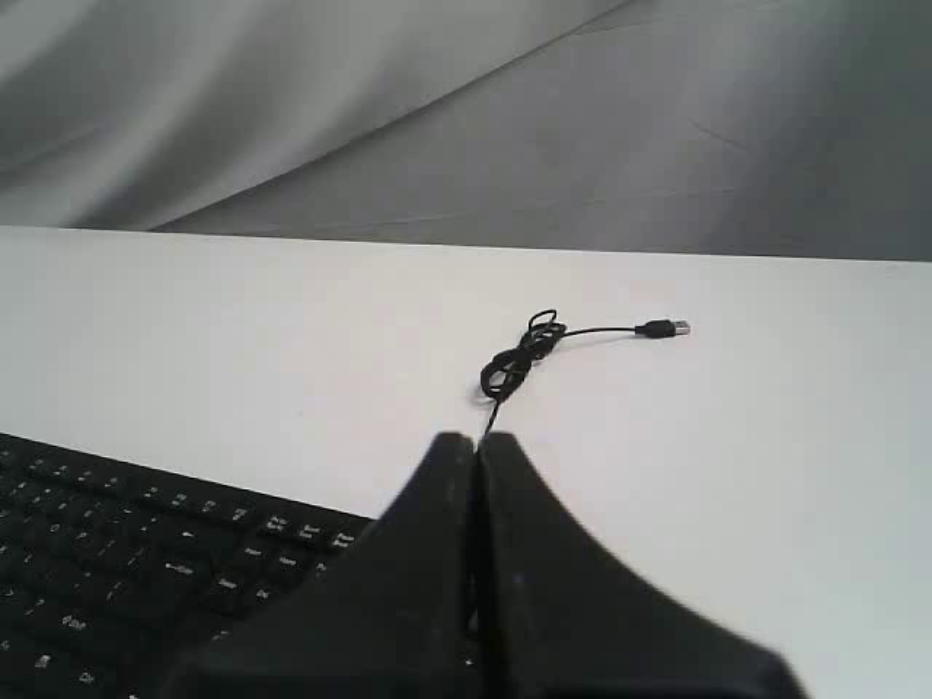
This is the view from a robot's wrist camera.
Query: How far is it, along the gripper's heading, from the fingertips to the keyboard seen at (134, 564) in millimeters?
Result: 185
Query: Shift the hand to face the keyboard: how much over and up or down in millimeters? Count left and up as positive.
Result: [157, -155]
